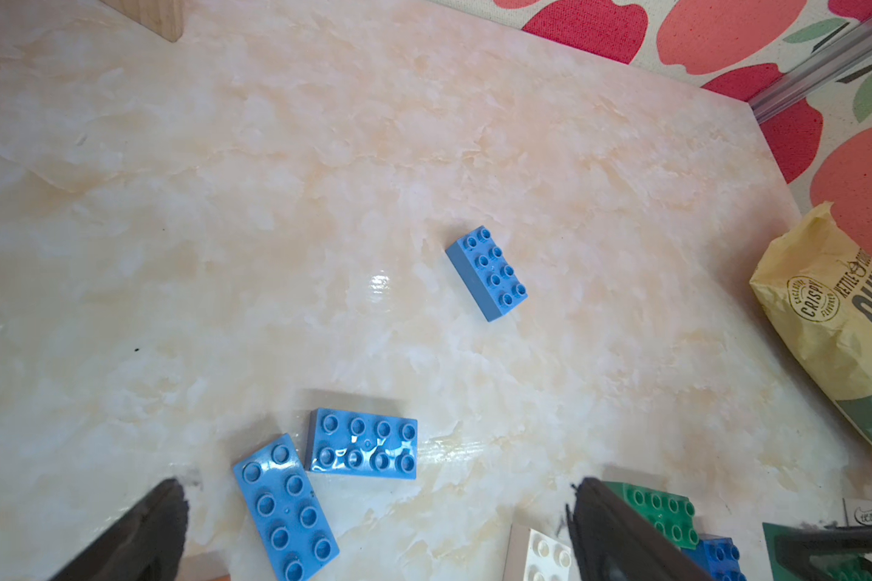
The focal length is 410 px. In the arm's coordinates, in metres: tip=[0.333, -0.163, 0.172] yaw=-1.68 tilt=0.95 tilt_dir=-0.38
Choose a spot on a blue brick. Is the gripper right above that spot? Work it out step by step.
Blue brick: at (291, 523)
Where the gripper would land: (289, 479)
Offset right in the image ≈ 0.003 m
Offset up in the image ≈ -0.019 m
Image right, in the arm's axes = (cos(yaw), sin(yaw)) = (cos(-1.68), sin(-1.68)) = (-0.109, -0.994)
Image up, in the arm's axes = (-sin(yaw), cos(yaw)) = (0.994, -0.109)
Move = offset right × image right + offset up × image up = 0.003 × (-0.109, -0.994) + (-0.019) × (0.994, -0.109) = (-0.019, -0.001) m
Target = tip + move = (0.333, -0.163) + (-0.019, -0.001) = (0.314, -0.164) m
Distance to move = √((-0.019)² + (-0.001)²) = 0.019 m
Lined up (within 0.02 m)? 0.019 < 0.02, so yes
